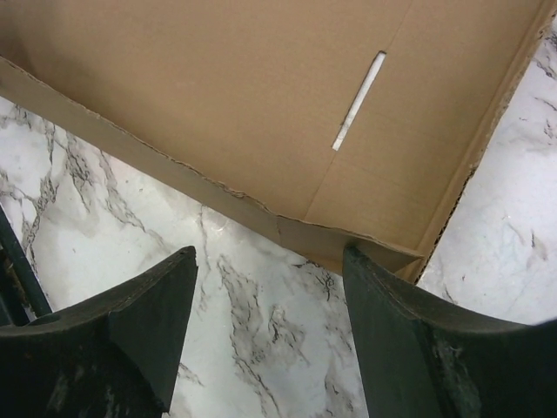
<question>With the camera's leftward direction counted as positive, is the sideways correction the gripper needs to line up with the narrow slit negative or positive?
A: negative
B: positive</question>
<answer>A</answer>
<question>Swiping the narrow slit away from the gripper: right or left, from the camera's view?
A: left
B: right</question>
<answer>B</answer>
